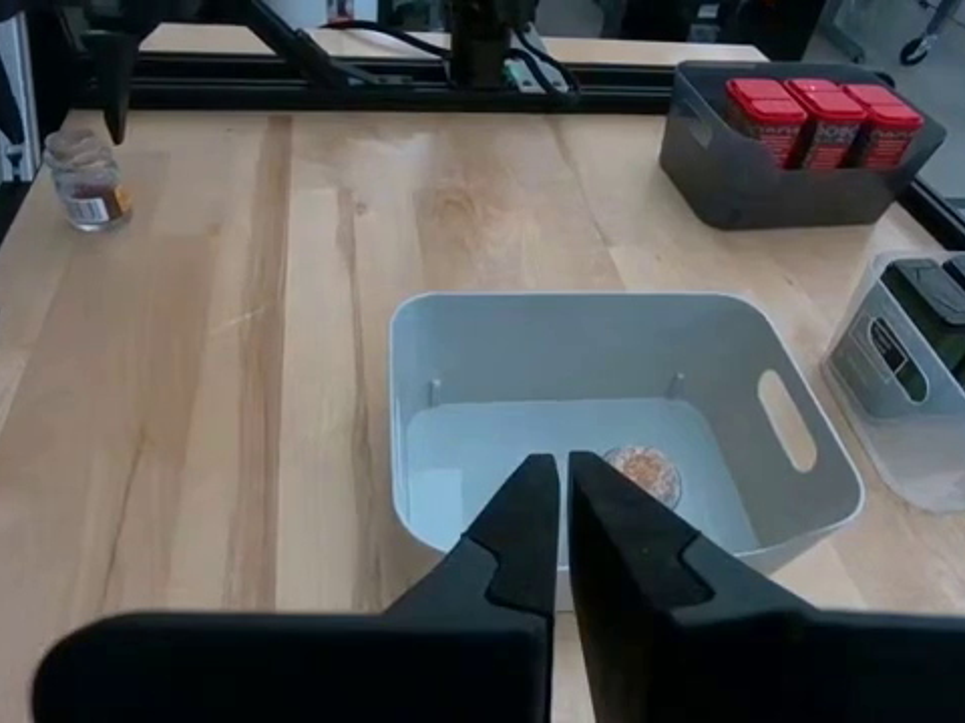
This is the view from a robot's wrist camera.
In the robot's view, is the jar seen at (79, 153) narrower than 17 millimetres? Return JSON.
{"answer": false}
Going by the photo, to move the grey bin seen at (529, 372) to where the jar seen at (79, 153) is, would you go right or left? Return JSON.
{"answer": "left"}
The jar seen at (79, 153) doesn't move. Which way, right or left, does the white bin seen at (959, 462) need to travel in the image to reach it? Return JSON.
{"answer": "left"}
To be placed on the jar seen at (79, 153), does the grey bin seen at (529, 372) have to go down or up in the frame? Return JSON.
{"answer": "up"}
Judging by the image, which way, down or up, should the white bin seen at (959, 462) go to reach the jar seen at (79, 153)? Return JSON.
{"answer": "up"}
